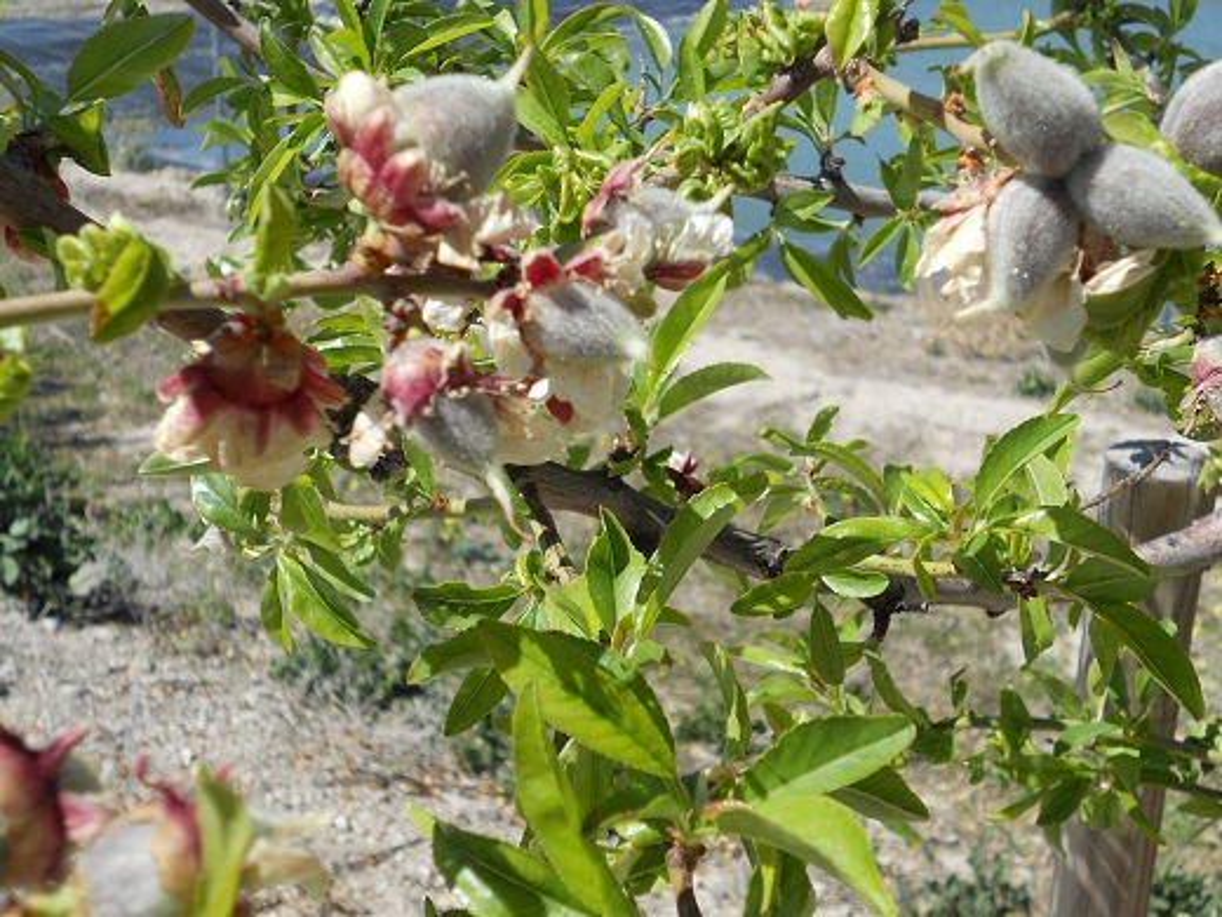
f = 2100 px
Measured from the camera, the spent blossom located at column 1044, row 302 is 11 inches away.
Measured from the camera, the spot at column 513, row 650 is 12 inches away.
Measured from the camera, the green leaf located at column 586, row 694 is 12 inches away.
